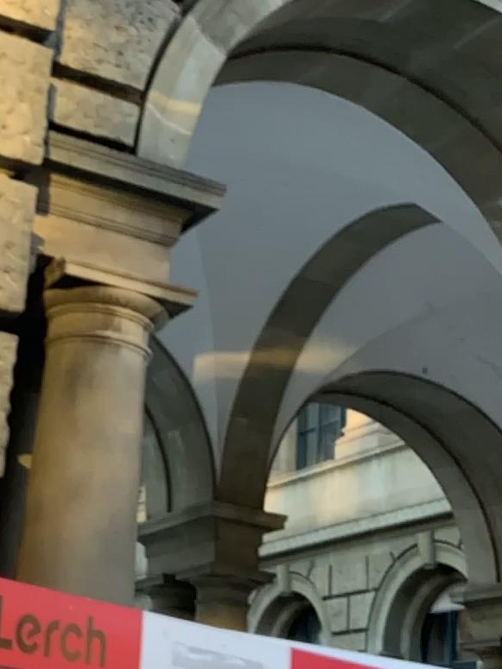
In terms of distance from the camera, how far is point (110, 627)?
8.89 feet

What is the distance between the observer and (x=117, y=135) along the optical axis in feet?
15.9

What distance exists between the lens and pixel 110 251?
4.71 meters

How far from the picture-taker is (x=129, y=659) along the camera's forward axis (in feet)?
8.90

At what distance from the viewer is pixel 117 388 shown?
4.63 m

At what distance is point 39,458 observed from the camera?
438cm

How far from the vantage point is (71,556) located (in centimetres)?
436
